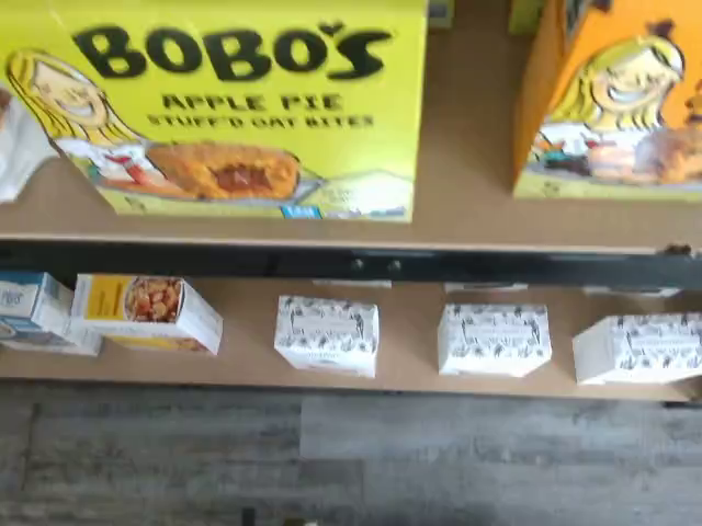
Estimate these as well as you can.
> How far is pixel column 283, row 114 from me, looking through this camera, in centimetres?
Around 25cm.
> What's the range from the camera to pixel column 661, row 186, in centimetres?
Around 32cm.
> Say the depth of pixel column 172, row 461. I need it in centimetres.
Around 102cm.
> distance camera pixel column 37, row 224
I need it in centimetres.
Around 35cm.
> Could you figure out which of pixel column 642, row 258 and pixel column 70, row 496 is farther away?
Pixel column 70, row 496.
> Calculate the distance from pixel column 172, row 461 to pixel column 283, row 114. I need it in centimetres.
Around 89cm.
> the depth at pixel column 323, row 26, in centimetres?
Around 21cm.
